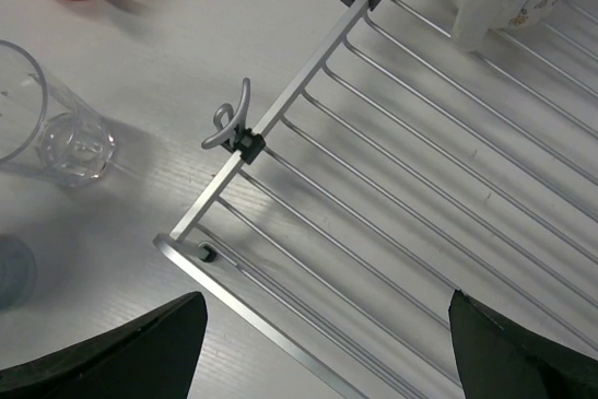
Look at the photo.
The dish rack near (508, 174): left or right of the hand?
Right
So is the white mug near (487, 10) left of the fingers, or right of them?
Right
After a 12cm push forward along its pointing axis, is the end effector still shy of the white mug near (487, 10)?
Yes
In the direction the gripper is pointing, how far off is the dish rack?
About 17.9cm
